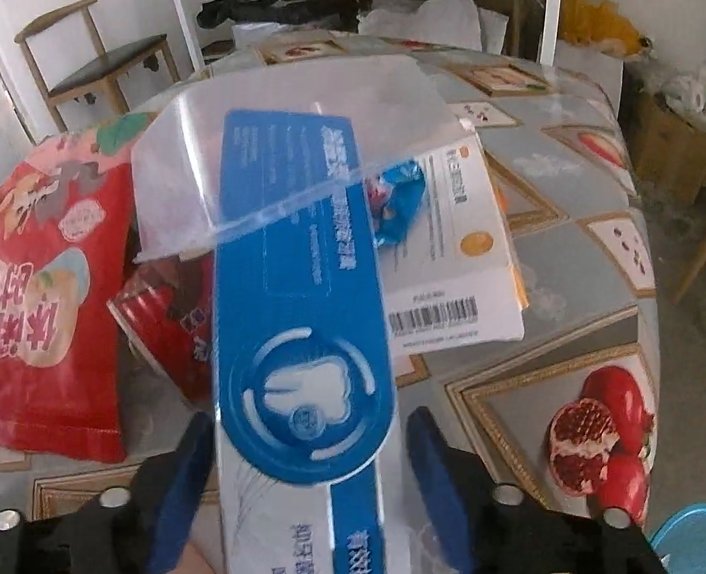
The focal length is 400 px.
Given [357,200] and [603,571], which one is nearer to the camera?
[603,571]

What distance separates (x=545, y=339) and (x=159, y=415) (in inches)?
7.49

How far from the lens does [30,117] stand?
1194 millimetres

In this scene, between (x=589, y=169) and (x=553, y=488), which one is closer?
(x=553, y=488)

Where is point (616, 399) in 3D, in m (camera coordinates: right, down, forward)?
(0.126, 0.049, 0.152)

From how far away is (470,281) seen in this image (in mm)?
158

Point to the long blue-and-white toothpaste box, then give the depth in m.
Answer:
(305, 412), 0.088 m

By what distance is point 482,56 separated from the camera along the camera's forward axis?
0.515 metres

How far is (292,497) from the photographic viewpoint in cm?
7.9

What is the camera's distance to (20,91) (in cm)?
108.4

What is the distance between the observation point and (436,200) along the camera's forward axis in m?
0.194

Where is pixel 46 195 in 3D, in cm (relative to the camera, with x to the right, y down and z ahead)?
(-17.7, -5.9, 17.8)

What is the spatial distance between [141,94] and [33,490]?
156.8 centimetres

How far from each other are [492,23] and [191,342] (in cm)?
152.0

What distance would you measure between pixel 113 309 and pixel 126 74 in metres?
1.488

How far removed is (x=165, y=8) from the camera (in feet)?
4.532

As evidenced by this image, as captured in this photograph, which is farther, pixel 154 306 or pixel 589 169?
pixel 589 169

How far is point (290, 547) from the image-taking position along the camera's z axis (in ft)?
0.247
